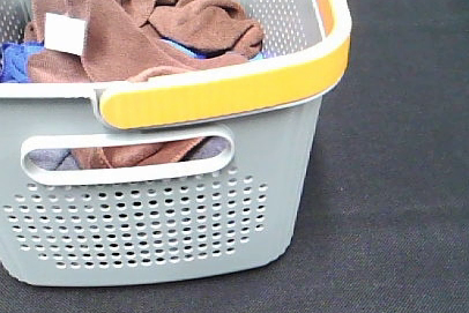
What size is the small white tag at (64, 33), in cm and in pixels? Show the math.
Actual size ≈ 3.3 cm
Opposite edges: (45, 30), (85, 38)
Size in the image = √((85 - 45)² + (38 - 30)²) = 41 px
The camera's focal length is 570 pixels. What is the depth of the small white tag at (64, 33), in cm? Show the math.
Distance from the camera = focal length × actual size / size in the image = 570 × 3.3 / 41 = 45.9 cm
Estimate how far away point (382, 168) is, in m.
0.519
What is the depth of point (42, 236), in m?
0.385
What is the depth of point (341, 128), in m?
0.557
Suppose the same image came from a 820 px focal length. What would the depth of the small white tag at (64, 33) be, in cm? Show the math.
Distance from the camera = focal length × actual size / size in the image = 820 × 3.3 / 41 = 66.0 cm
